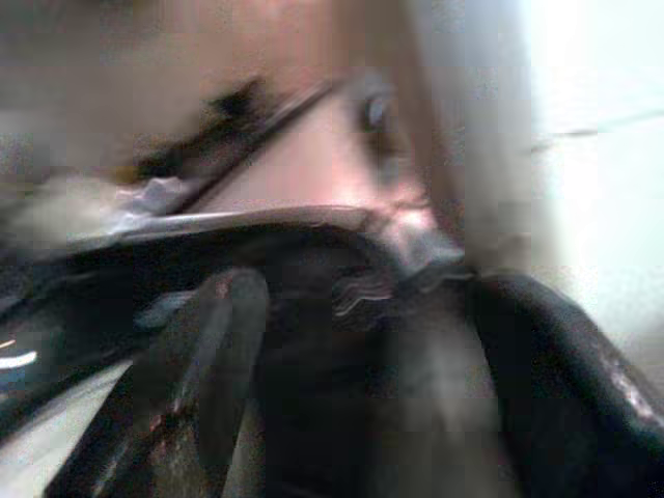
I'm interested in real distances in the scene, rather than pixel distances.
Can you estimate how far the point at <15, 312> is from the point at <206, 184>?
Roughly 55.6 cm in a straight line.
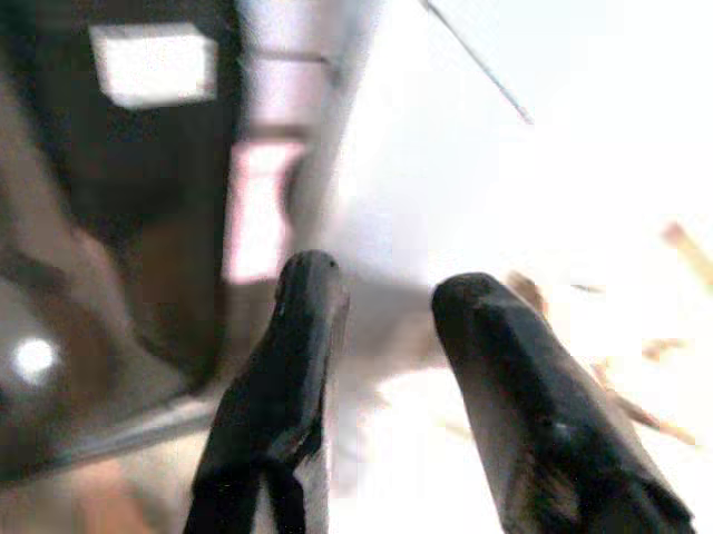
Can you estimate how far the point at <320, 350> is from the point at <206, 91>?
Roughly 30.4 cm in a straight line.
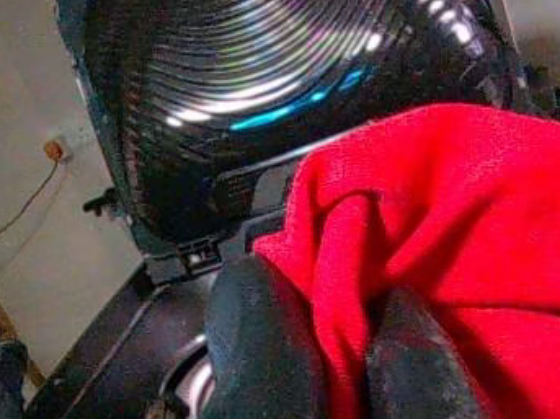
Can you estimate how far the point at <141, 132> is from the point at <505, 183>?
Roughly 70.4 cm in a straight line.
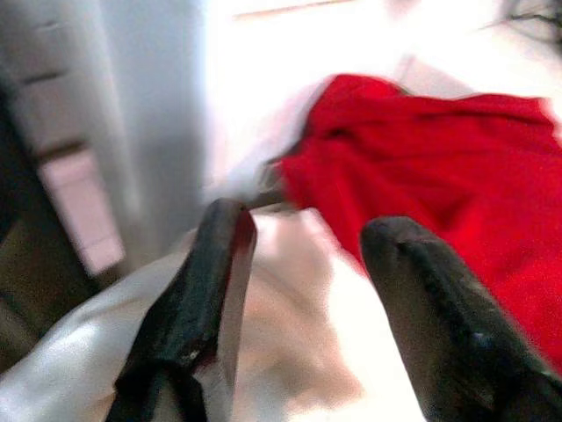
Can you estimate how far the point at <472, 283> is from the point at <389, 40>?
Roughly 23.6 cm in a straight line.
